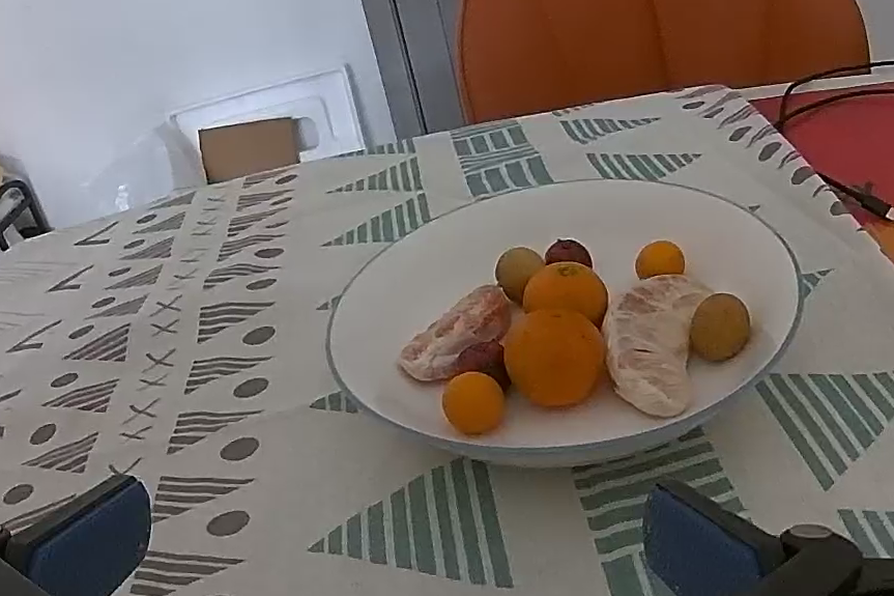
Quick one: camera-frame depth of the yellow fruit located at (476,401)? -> 298mm
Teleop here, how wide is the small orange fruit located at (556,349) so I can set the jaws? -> 39mm
